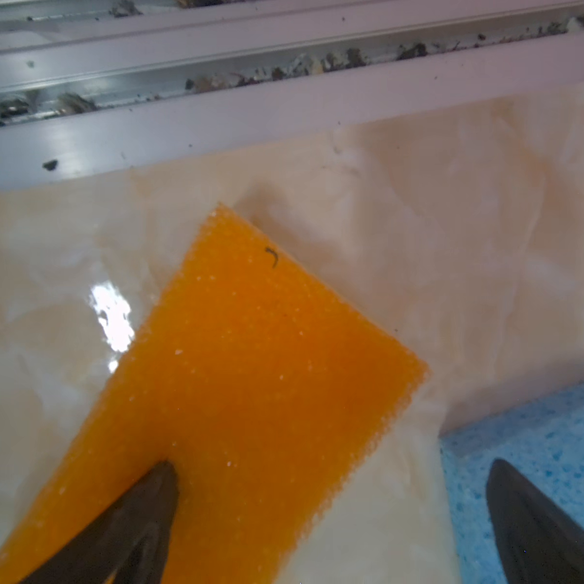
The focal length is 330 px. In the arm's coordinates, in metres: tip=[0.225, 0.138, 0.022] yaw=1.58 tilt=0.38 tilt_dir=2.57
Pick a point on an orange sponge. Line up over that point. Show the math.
Orange sponge: pixel (258, 388)
Going straight down, the gripper lands at: (324, 474)
Offset right in the image ~ -0.019 m
Offset up in the image ~ 0.028 m
Image right, in the arm's axes = (cos(yaw), sin(yaw)) = (cos(1.58), sin(1.58)) = (-0.009, 1.000)
Image up, in the arm's axes = (-sin(yaw), cos(yaw)) = (-1.000, -0.009)
Move = offset right * image right + offset up * image up = -0.019 * (-0.009, 1.000) + 0.028 * (-1.000, -0.009) = (-0.028, -0.019) m
Target = tip + move = (0.225, 0.138) + (-0.028, -0.019) = (0.197, 0.119) m
Distance to move = sqrt((-0.028)**2 + (-0.019)**2) = 0.034 m
Lined up before moving (within 0.02 m)? 0.034 >= 0.02, so no
